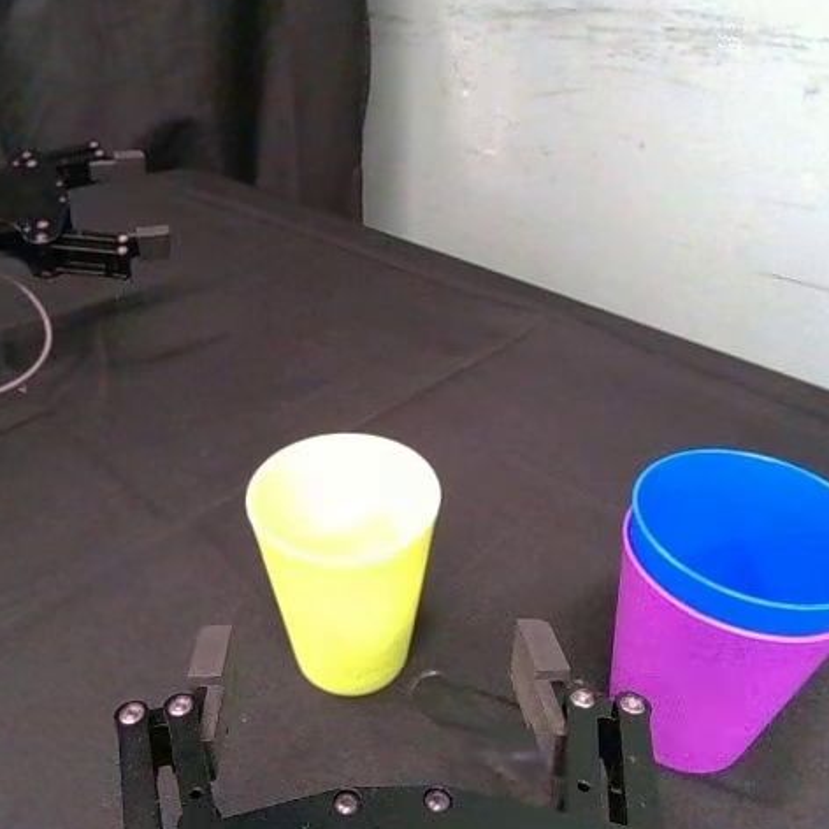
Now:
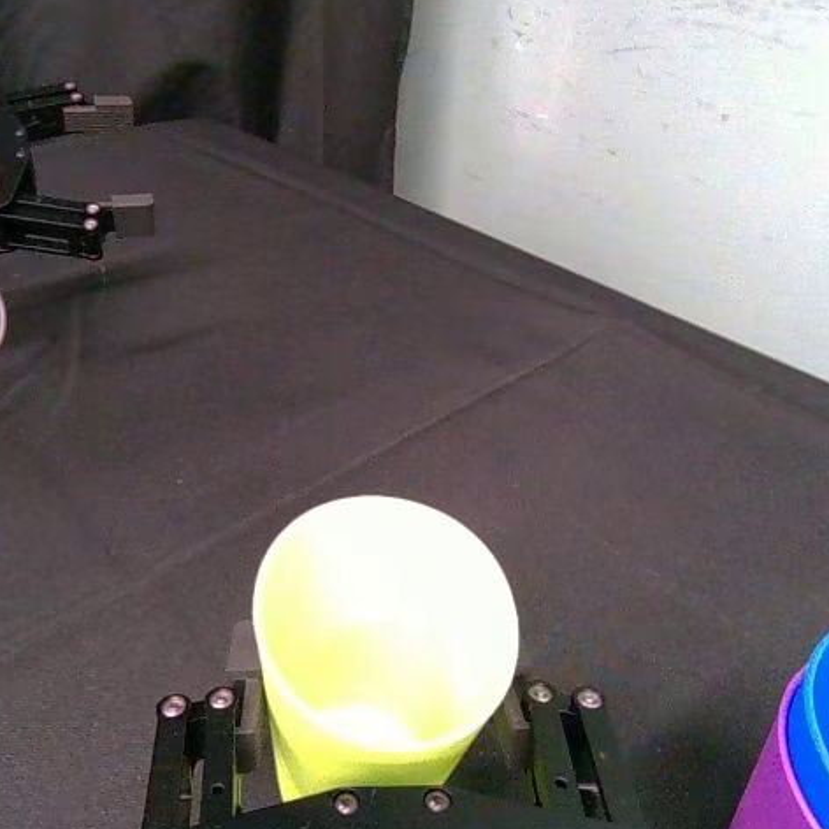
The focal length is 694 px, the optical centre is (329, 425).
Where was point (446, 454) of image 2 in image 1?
[417, 421]
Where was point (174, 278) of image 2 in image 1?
[180, 301]
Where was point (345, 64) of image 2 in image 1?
[313, 115]
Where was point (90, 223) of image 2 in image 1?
[122, 250]
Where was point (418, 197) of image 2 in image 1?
[386, 226]
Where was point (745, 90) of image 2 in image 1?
[656, 123]
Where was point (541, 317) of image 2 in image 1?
[492, 315]
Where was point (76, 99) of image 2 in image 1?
[99, 155]
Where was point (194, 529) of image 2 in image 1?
[218, 486]
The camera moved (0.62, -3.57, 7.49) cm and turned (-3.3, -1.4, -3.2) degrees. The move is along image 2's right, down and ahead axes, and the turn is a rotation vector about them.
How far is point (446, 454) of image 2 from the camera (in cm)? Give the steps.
In image 1: (417, 421)
Lens distortion: small
With the camera's turn undone = (417, 421) rotated by (3.3, 1.4, 3.2) degrees = (436, 386)
Parallax in y = 386 - 454 = -68 px
Pixels from centre = 386 - 425 = -39 px
Depth = (focal length * move down - pixels from centre * move ahead) / parallax = (694 * (-3.57) - (-39) * 7.49) / (-68) = (-2477.58 - (-292.11)) / (-68) = -2185.47 / (-68) = 32.1 cm
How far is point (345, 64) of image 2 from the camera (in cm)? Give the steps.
In image 1: (313, 115)
Lens distortion: small
With the camera's turn undone = (313, 115) rotated by (3.3, 1.4, 3.2) degrees = (349, 66)
Parallax in x = 349 - 345 = 4 px, too small to triangulate
Depth by eye ≈ 77.9 cm
